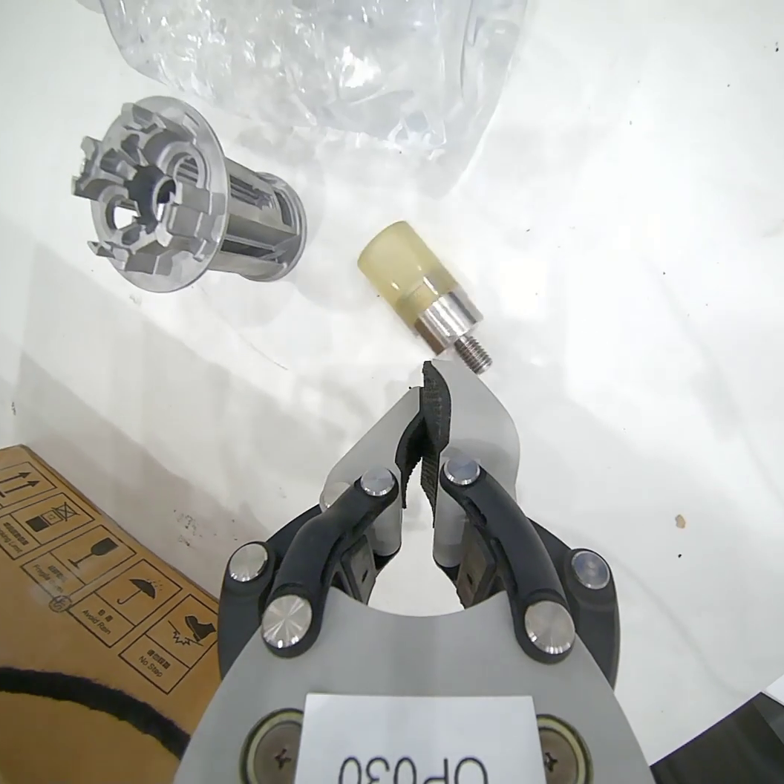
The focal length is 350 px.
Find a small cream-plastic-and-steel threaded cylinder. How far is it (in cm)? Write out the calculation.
Position in the image: (397, 262)
Endpoints: (375, 237), (487, 367)
Apparent span = sqrt((487 - 375)^2 + (367 - 237)^2) = 172 px
Real span: about 6.2 cm
Depth = focal length * real span / apparent span = 350 * 6.2 / 172 = 12.6 cm
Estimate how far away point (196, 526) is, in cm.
19.4
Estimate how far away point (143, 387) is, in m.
0.185
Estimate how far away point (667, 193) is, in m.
0.112
